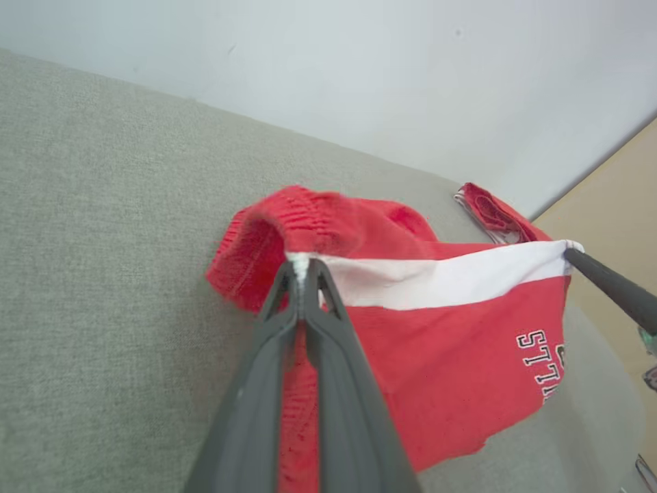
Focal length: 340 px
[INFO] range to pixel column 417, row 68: 591 mm
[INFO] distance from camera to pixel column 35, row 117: 184 mm
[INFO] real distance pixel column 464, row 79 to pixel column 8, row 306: 727 mm
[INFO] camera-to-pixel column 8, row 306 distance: 118 mm
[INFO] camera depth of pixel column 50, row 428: 106 mm
